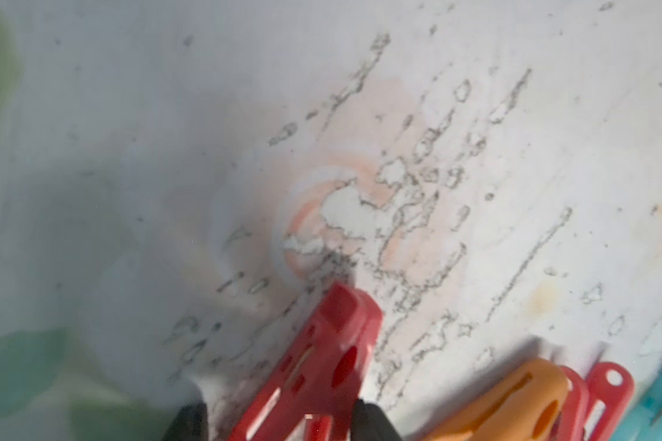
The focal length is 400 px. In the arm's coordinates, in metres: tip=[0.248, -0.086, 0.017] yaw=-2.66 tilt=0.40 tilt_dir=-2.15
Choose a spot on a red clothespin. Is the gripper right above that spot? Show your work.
Red clothespin: at (312, 377)
Going straight down, the gripper lands at: (278, 406)
Error right in the picture ≈ 0.006 m
Error up in the picture ≈ 0.011 m
Picture right, in the arm's axes = (cos(yaw), sin(yaw)) = (cos(-2.66), sin(-2.66)) = (-0.886, -0.463)
Picture up, in the arm's axes = (-sin(yaw), cos(yaw)) = (0.463, -0.886)
Move = error right · picture right + error up · picture up = 0.006 · (-0.886, -0.463) + 0.011 · (0.463, -0.886) = (0.000, -0.013) m
Goal = tip + move = (0.248, -0.086) + (0.000, -0.013) = (0.248, -0.099) m
Distance to move = √(0.000² + (-0.013)²) = 0.013 m
Lined up (within 0.02 m)? 0.013 < 0.02, so yes
